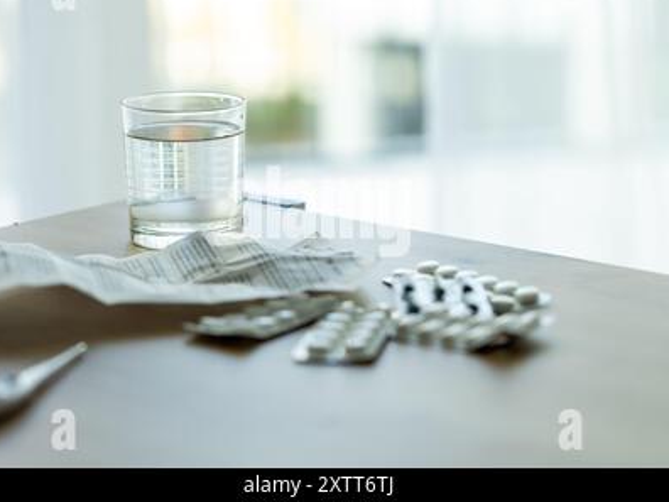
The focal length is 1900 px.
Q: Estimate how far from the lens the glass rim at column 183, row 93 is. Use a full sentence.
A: From the viewpoint of this photo, the glass rim at column 183, row 93 is 117.9 cm away.
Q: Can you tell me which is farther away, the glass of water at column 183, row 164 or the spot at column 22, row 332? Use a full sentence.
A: Of the two, the glass of water at column 183, row 164 and the spot at column 22, row 332, the farther is the glass of water at column 183, row 164.
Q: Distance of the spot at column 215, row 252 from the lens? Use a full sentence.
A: The depth of the spot at column 215, row 252 is 105.3 cm.
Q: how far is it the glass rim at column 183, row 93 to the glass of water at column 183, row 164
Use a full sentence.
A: The glass of water at column 183, row 164 lies at a distance from the glass rim at column 183, row 93 of about 7.8 cm.
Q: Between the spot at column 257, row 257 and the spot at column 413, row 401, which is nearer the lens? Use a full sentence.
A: The spot at column 413, row 401 and the spot at column 257, row 257 differ in depth, and the closer of them is the spot at column 413, row 401.
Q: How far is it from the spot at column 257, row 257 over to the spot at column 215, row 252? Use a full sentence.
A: The spot at column 215, row 252 lies at a distance from the spot at column 257, row 257 of about 2.6 cm.
